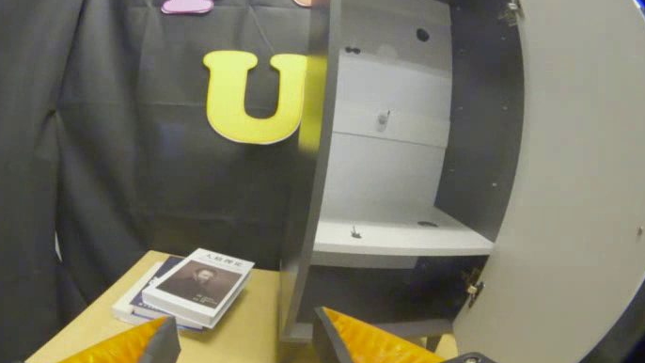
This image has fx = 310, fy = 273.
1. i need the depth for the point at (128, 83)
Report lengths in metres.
around 0.793 metres
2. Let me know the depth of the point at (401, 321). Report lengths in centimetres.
around 53.5 centimetres
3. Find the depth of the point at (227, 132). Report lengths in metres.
around 0.867 metres
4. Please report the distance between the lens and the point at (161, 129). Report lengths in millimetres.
around 838 millimetres
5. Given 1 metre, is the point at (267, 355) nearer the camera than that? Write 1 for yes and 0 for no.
1
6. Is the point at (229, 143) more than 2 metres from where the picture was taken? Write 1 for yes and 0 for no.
0
